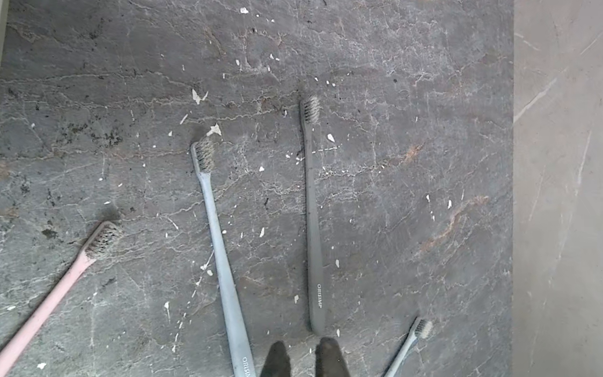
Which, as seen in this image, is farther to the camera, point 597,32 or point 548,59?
point 548,59

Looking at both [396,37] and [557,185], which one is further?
[557,185]

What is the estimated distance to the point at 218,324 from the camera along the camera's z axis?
10.16 inches

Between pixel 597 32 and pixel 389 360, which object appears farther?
pixel 597 32

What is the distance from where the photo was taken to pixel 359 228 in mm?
343

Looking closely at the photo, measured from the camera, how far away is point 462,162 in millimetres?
461

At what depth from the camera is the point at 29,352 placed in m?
0.19

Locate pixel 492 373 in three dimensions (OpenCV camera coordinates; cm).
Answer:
(26.2, 23.5, 51.0)

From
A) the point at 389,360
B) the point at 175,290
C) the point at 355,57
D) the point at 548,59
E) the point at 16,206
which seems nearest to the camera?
the point at 16,206

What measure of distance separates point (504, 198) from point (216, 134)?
0.46 meters

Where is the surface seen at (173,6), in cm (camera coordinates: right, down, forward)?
(-8.4, -11.4, 23.2)

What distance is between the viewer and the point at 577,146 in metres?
0.54

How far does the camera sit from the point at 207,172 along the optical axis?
9.41 inches

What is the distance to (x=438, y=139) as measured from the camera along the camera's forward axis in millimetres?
427

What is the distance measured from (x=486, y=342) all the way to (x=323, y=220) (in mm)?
339

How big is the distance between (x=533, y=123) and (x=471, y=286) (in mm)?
292

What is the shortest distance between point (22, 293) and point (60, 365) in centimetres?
4.2

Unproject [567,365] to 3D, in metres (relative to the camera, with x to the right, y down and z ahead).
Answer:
(0.389, 0.240, 0.542)

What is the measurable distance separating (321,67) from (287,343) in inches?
8.52

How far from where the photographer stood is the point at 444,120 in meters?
0.44

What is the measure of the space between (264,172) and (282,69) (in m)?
0.08

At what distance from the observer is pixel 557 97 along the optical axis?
1.834 feet

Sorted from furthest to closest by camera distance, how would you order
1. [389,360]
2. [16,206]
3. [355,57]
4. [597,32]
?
[597,32] → [389,360] → [355,57] → [16,206]
